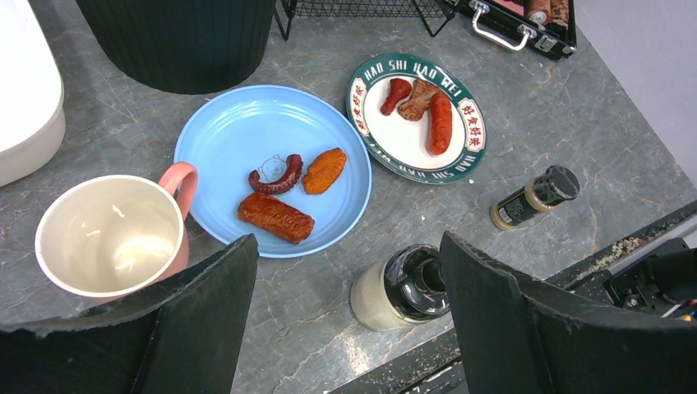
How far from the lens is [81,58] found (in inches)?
14.71

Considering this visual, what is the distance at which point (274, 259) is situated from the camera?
0.35m

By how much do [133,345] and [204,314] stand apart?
31mm

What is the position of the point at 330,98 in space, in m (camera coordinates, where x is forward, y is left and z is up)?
(0.456, 0.030, 0.129)

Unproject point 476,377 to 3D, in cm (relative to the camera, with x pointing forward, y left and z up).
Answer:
(10.8, -3.7, -5.5)

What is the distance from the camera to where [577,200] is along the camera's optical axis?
1.713 feet

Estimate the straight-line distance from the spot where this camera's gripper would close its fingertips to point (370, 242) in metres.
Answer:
0.24

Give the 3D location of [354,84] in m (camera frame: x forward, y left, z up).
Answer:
(0.449, 0.000, 0.144)

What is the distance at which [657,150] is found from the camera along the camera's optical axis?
64.1 cm

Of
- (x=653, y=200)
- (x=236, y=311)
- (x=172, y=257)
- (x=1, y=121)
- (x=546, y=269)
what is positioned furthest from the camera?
(x=653, y=200)

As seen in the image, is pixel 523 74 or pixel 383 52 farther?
pixel 523 74

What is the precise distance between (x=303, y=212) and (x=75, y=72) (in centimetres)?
27.8

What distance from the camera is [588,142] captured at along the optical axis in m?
0.59

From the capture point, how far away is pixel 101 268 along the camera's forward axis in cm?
27.5

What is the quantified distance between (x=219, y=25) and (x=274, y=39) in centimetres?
14.9

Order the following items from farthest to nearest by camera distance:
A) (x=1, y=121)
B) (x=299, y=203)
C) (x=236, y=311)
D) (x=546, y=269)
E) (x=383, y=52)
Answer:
(x=383, y=52) → (x=546, y=269) → (x=299, y=203) → (x=1, y=121) → (x=236, y=311)

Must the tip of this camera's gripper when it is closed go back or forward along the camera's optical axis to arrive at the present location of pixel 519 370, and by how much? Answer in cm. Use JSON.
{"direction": "back", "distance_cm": 6.9}

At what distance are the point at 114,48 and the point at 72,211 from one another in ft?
0.66

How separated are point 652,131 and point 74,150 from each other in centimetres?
89.2

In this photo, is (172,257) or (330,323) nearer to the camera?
(172,257)

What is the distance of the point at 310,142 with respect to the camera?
0.41 m

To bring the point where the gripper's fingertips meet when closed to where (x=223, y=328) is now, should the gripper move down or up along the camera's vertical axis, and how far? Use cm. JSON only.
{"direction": "down", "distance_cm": 2.1}

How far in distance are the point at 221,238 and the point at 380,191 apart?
18.9cm

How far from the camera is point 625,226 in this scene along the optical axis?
533mm

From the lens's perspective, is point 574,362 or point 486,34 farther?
point 486,34

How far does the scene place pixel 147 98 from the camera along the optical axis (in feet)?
1.24

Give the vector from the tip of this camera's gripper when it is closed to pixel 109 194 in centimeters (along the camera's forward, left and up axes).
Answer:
(9.6, 16.8, 2.2)
